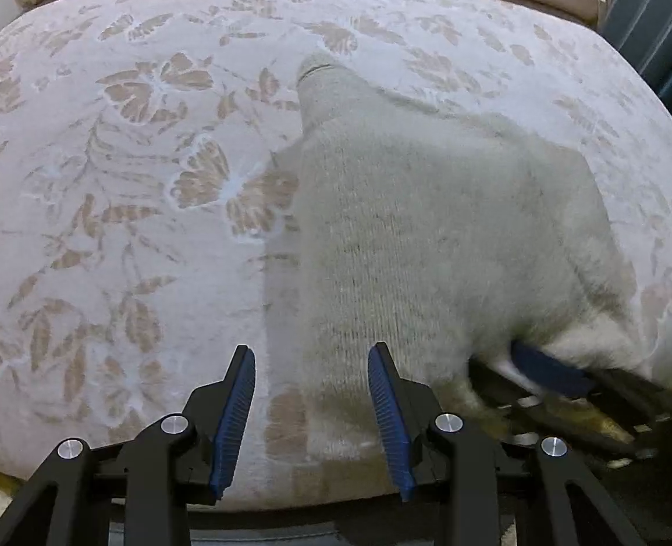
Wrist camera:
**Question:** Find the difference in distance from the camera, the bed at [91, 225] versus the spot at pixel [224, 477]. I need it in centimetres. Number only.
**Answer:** 16.8

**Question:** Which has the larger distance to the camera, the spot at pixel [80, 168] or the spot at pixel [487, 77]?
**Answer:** spot at pixel [487, 77]

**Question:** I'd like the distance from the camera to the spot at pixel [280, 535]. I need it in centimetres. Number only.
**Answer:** 18.0

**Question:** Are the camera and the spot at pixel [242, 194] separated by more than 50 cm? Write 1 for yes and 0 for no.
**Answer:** 0

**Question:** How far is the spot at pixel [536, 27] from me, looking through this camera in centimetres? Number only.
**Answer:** 60.3

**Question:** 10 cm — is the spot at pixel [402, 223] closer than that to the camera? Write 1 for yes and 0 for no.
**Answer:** 0

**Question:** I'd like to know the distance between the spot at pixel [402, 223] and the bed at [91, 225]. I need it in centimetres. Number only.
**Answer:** 23.5

